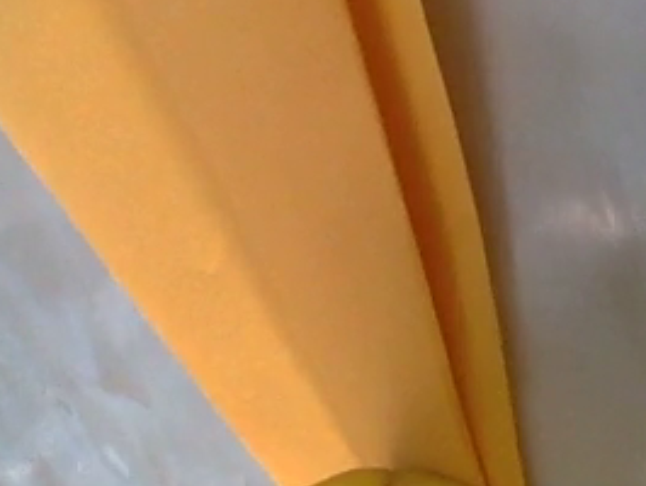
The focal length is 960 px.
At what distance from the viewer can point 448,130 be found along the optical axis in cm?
7.4

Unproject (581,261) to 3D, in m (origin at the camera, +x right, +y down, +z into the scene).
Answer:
(0.019, 0.001, 0.070)

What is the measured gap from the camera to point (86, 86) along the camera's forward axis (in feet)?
0.38

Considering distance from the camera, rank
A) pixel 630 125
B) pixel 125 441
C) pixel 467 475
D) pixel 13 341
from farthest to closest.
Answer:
1. pixel 13 341
2. pixel 125 441
3. pixel 467 475
4. pixel 630 125

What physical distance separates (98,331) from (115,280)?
0.01m

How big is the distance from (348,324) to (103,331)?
0.06m

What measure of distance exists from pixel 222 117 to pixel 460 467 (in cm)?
4.0

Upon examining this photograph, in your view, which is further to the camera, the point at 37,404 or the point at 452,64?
the point at 37,404

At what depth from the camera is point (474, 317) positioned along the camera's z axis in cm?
8.0

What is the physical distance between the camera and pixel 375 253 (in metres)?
0.08

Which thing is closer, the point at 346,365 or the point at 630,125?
the point at 630,125

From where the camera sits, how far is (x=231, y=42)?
8.8 cm

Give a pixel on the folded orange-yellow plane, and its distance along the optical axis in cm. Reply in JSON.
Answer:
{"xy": [142, 6], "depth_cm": 9.8}

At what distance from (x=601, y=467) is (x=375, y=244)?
26 millimetres

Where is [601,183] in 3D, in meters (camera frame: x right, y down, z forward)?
(0.020, -0.004, 0.066)

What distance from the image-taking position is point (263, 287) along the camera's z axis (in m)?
0.10

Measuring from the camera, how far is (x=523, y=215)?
7.3 cm

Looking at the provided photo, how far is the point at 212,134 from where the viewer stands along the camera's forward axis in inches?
3.80
